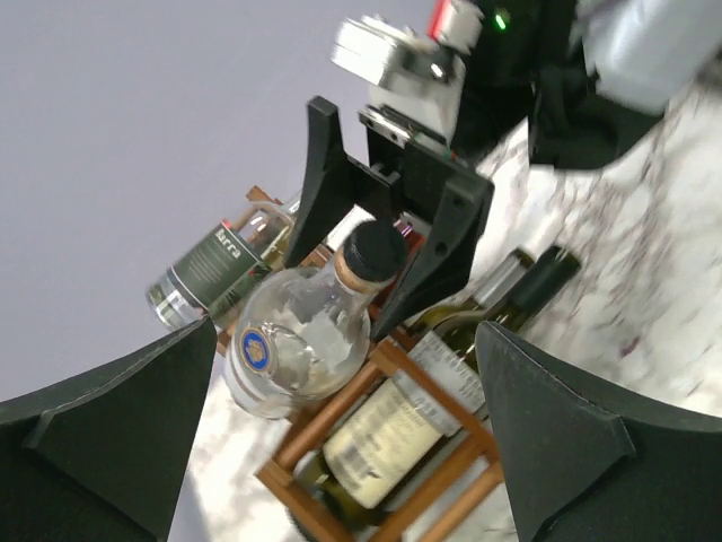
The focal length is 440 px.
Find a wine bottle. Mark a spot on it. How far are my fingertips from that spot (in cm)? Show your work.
Where the fingertips would meet: at (344, 332), depth ≈ 14.9 cm
Wine bottle: at (299, 344), depth ≈ 26.7 cm
Forward = object depth − fingertip depth = 26.7 − 14.9 = 11.8 cm
Right of the fingertips ≈ -3.3 cm
Down from the fingertips ≈ 2.2 cm
Total distance = √(forward² + right² + down²) = √(11.8² + (-3.3)² + 2.2²) = 12.4 cm
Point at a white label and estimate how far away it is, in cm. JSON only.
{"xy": [397, 426], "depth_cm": 31.7}
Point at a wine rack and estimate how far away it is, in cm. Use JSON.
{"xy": [311, 424], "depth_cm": 30.0}
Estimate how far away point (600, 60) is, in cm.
26.3
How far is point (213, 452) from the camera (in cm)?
70.1
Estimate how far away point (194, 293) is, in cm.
42.6
